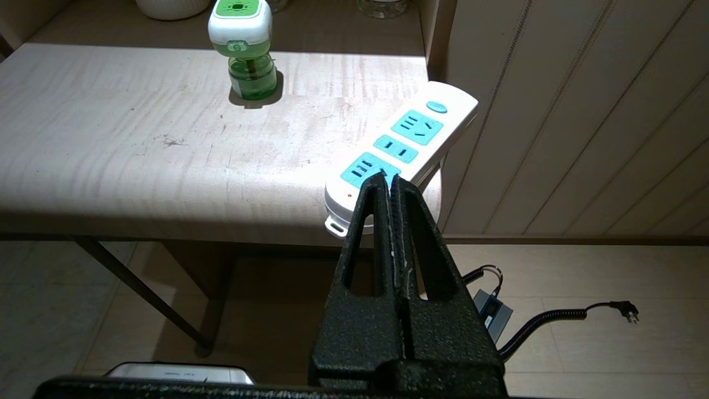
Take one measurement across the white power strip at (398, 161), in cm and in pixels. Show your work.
Real span ~ 5.6 cm
Opposite edges: (372, 131), (418, 184)
Span in pixels = sqrt((418 - 372)**2 + (184 - 131)**2) = 70 px
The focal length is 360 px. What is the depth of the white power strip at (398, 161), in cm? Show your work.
Distance = focal length * real span / span in pixels = 360 * 5.6 / 70 = 28.8 cm
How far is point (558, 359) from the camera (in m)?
0.92
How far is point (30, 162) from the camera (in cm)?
30.5
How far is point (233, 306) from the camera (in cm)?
97.1
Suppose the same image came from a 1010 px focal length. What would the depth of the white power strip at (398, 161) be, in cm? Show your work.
Distance = focal length * real span / span in pixels = 1010 * 5.6 / 70 = 80.8 cm
